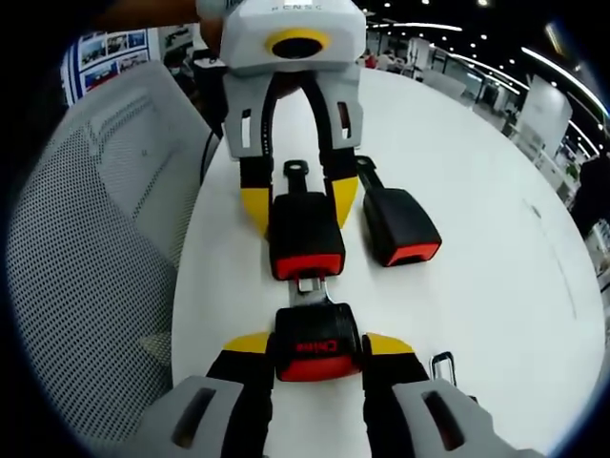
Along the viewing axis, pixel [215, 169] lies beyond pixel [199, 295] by 9.8 cm.
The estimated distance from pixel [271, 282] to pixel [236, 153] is 10.3 cm.
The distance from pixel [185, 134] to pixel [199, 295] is 22.3 cm.
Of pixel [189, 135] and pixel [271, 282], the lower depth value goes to pixel [271, 282].
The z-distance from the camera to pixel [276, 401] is 10.2 cm.
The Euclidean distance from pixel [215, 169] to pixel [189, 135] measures 7.2 cm.
